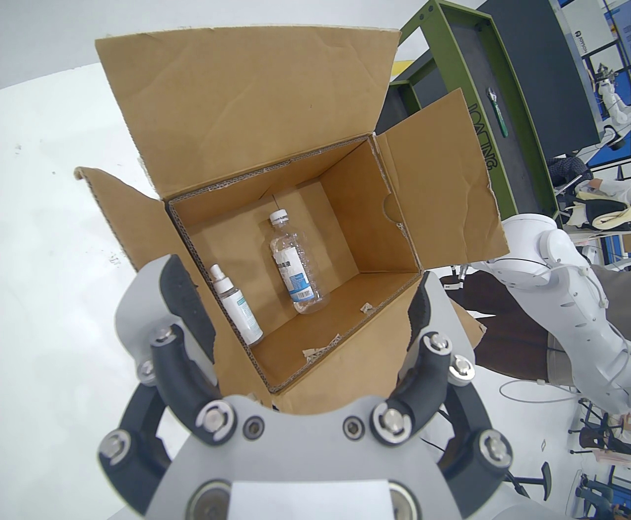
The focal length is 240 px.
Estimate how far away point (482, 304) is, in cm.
80.3
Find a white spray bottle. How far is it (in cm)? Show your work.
Position in the image: (236, 305)
Edge pixels: (214, 264), (255, 342)
Apparent span = sqrt((255 - 214)^2 + (342 - 264)^2) = 88 px
Actual span: about 13.7 cm
Depth = focal length * actual span / apparent span = 240 * 13.7 / 88 = 37.4 cm
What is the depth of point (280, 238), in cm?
40.0
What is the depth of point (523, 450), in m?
2.067
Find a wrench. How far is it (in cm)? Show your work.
Position in the image: (497, 111)
Edge pixels: (488, 87), (507, 137)
Apparent span = sqrt((507 - 488)^2 + (137 - 87)^2) = 53 px
Actual span: about 15.7 cm
Depth = focal length * actual span / apparent span = 240 * 15.7 / 53 = 71.1 cm
